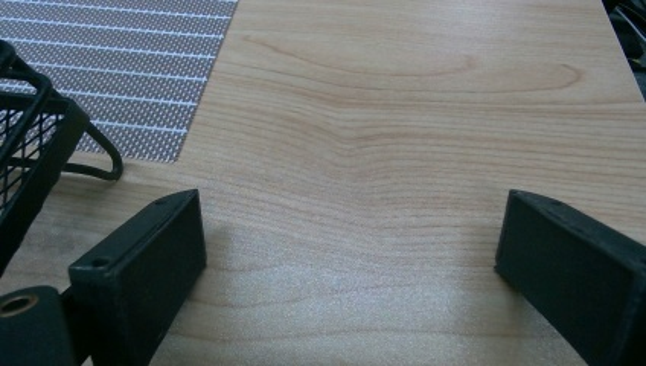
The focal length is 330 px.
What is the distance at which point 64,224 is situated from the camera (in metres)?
0.105

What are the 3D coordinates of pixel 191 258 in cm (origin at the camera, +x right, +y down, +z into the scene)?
(-3.1, 1.8, 7.9)

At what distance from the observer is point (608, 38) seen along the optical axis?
143 mm

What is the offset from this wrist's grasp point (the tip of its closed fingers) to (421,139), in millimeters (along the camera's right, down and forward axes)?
(27, -22, 7)

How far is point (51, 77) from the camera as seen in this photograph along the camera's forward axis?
0.435 ft

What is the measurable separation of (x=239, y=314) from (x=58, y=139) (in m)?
0.064

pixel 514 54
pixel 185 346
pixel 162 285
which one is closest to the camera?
pixel 162 285

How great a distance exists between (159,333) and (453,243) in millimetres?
82

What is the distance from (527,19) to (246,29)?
0.127 m

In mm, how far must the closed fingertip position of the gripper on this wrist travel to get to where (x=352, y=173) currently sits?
10

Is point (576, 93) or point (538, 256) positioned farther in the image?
point (576, 93)

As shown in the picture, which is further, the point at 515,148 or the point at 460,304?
the point at 515,148

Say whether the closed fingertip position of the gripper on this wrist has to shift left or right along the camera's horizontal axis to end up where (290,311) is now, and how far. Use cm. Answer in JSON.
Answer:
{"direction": "left", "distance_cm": 1.8}

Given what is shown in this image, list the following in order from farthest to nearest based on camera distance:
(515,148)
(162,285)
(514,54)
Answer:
(514,54)
(515,148)
(162,285)

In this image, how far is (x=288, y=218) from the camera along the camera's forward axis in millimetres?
106

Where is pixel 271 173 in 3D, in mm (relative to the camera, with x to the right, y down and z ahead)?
(-17, -3, 114)

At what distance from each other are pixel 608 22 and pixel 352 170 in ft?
0.462

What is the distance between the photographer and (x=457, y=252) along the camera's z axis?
101 millimetres

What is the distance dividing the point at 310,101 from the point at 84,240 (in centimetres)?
8.9

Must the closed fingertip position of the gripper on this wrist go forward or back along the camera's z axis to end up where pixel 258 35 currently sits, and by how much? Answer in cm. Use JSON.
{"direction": "forward", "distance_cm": 3.2}

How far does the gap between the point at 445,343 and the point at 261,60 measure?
121mm

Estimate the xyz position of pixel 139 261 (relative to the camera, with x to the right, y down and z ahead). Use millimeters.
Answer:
(-34, 15, 61)

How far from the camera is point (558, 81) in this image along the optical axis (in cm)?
13.2

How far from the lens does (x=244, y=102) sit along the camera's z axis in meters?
0.127

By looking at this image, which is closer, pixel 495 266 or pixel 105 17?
pixel 495 266

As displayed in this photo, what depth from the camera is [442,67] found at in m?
0.135

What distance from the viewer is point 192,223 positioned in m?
0.080
